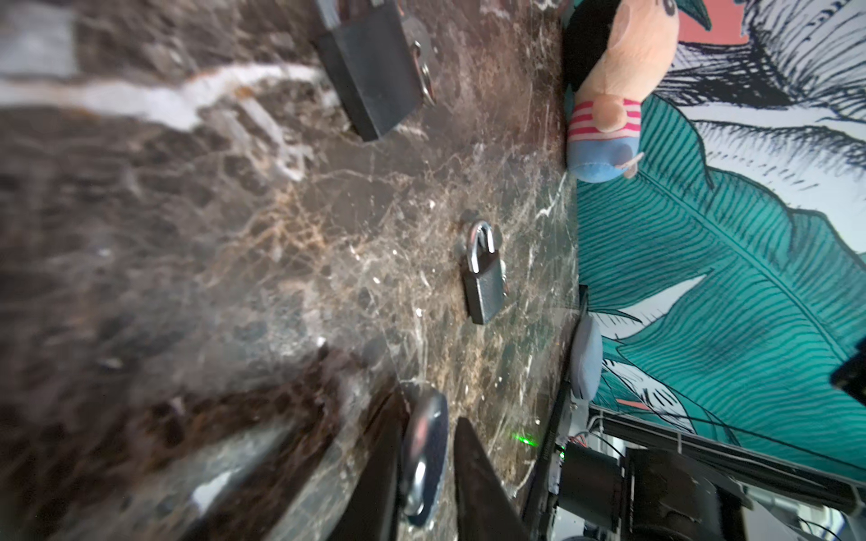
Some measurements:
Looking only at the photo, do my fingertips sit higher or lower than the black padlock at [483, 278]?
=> Lower
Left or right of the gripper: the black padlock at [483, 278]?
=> Right
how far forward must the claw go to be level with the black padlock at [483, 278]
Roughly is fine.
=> About 8 cm
